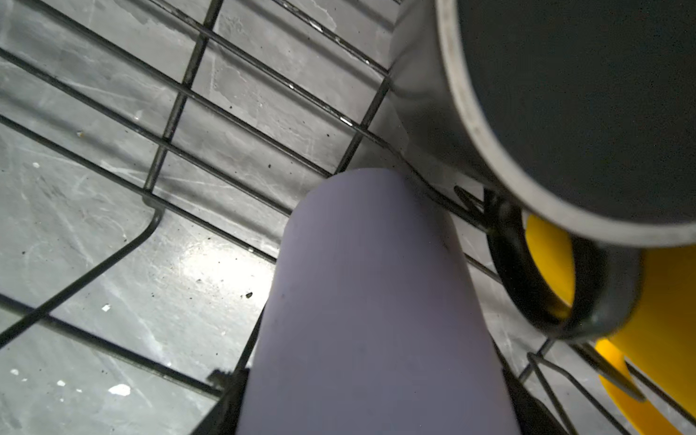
Q1. Compute the depth of the black mug seen at 609,56 in camera coordinates. Use cm. Round it. Return JSON.
A1. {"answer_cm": 5}

Q2. Relative to the camera, is pixel 320,146 nearer than pixel 19,363? Return JSON.
A2. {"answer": true}

Q3. Tell me: pixel 694,183 or pixel 217,151, which is nearer the camera? Return JSON.
A3. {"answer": "pixel 694,183"}

Q4. Camera distance of pixel 178,280? Use cm. Round it. Return JSON.
A4. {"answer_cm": 20}

Q5. Roughly how far is pixel 217,151 from the black mug seen at 609,56 in the actual scene? Use cm. Round it. Return JSON.
A5. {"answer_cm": 17}

Q6. Give me the depth of pixel 134,162. Use cm. Round it. Return JSON.
A6. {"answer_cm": 18}

Q7. What distance is pixel 183,330 from the camera at? Use cm. Round it. Return JSON.
A7. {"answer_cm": 21}

